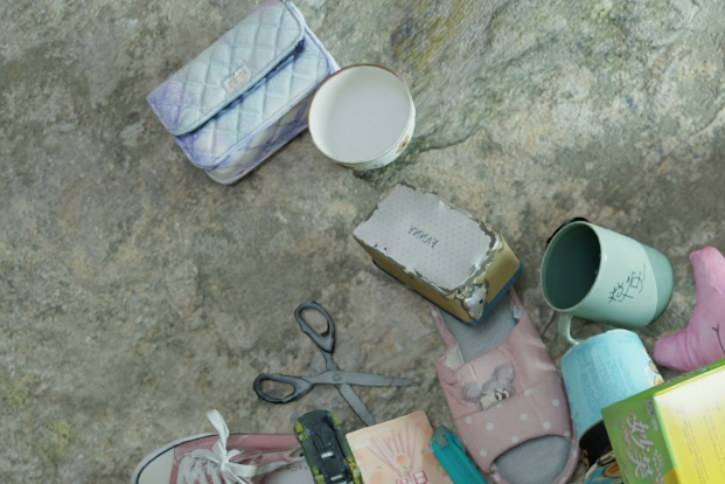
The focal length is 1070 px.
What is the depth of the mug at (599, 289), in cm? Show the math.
Opposite edges: (540, 281), (674, 281)
Real size ≈ 12.6 cm
Size in the image = 674 - 540 = 134 px
Distance from the camera = focal length · real size / size in the image = 1070 · 12.6 / 134 = 100.6 cm
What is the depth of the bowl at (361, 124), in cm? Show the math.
Opposite edges: (307, 117), (415, 117)
Real size ≈ 11.4 cm
Size in the image = 415 - 307 = 108 px
Distance from the camera = focal length · real size / size in the image = 1070 · 11.4 / 108 = 112.9 cm
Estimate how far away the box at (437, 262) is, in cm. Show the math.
Opposite edges: (375, 206), (506, 293)
Real size ≈ 15.4 cm
Size in the image = √((506 - 375)² + (293 - 206)²) = 157 px
Distance from the camera = focal length · real size / size in the image = 1070 · 15.4 / 157 = 105.0 cm
